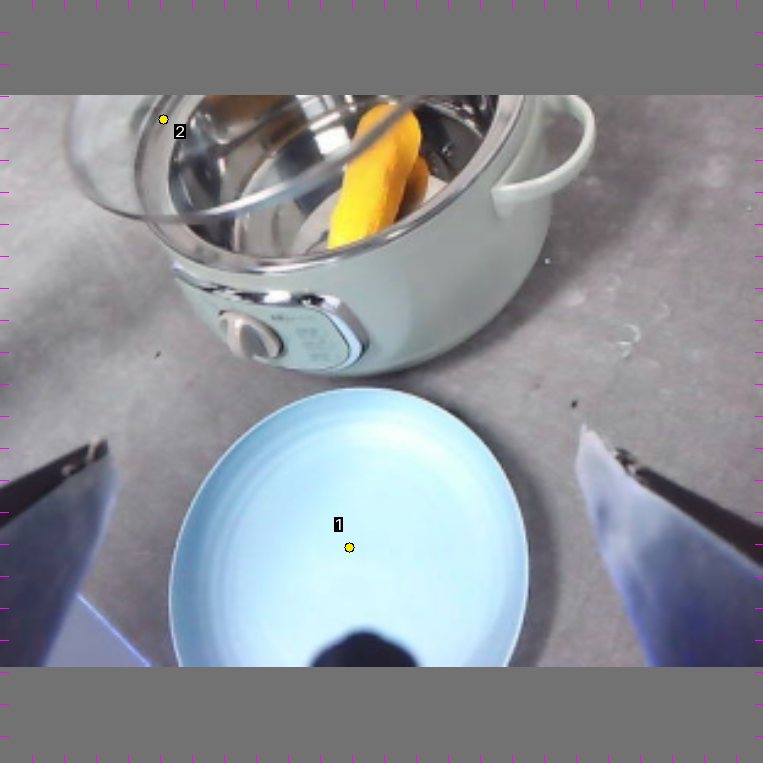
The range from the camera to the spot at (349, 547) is 38.4cm.
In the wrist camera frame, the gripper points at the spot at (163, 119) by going up.
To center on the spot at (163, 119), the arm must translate left.
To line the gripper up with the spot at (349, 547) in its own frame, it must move 18.3cm down.
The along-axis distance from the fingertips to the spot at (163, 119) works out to 33.8cm.
